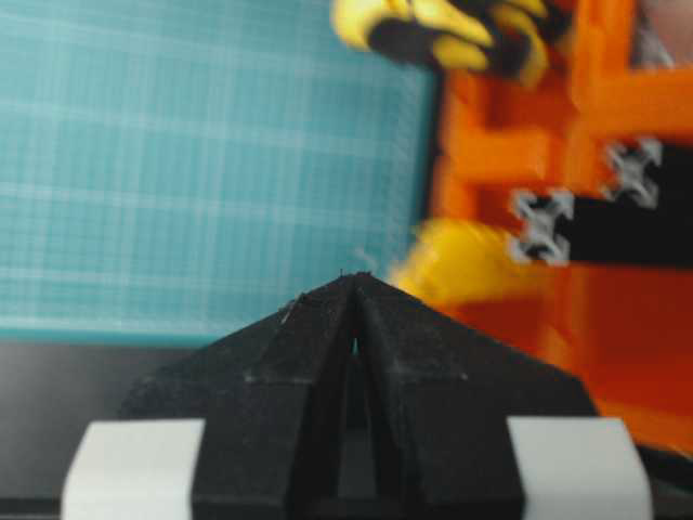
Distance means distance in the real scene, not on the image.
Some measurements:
distance from pixel (226, 398) to pixel (207, 289) is roughly 36.8 centimetres
Pixel (226, 398) and pixel (592, 180) differ in depth, and the closer of them is pixel (226, 398).
Between pixel (160, 471) and pixel (207, 252), the distance is 38.4 centimetres.
Seen from the camera, pixel (160, 471) lies at a depth of 6.3 centimetres.
When pixel (207, 252) and pixel (218, 405) are compared by distance to the camera, the closer is pixel (218, 405).
